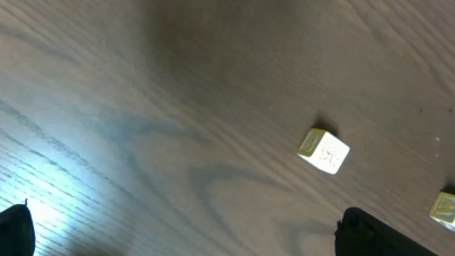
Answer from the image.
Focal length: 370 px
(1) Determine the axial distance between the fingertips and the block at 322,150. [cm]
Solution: ~21.3 centimeters
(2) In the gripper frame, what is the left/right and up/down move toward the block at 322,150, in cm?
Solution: 12.7 centimeters right, then 12.2 centimeters down
